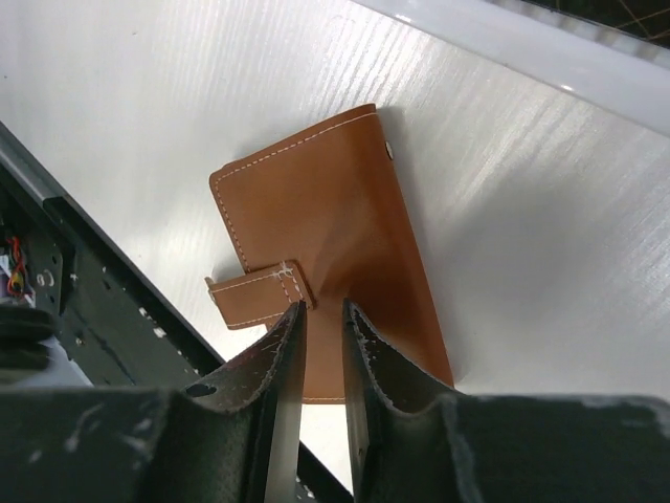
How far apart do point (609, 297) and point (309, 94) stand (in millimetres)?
118

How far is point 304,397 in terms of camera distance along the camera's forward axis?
18.0 centimetres

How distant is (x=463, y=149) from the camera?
4.95 inches

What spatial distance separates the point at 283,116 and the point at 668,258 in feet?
0.433

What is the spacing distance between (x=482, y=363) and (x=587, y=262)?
0.048 m

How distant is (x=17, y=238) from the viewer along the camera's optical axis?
328 millimetres

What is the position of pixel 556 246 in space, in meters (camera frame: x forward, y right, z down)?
(0.118, 0.064, -0.002)

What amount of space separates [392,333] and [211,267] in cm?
10.8

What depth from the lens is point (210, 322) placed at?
0.733 ft

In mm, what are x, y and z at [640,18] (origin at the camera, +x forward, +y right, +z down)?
(91, 69, -53)

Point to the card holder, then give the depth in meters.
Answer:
[335,252], 0.145 meters

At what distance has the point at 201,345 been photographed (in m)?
0.243

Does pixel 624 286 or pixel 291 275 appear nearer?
pixel 624 286

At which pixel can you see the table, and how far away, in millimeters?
[503, 210], 124 millimeters

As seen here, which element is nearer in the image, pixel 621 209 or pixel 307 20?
pixel 621 209

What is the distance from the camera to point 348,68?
14.0 cm

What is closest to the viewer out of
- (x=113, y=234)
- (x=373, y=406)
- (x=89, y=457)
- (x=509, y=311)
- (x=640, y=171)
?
(x=89, y=457)

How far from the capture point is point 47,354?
0.078 meters

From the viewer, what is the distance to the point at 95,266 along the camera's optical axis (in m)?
0.280
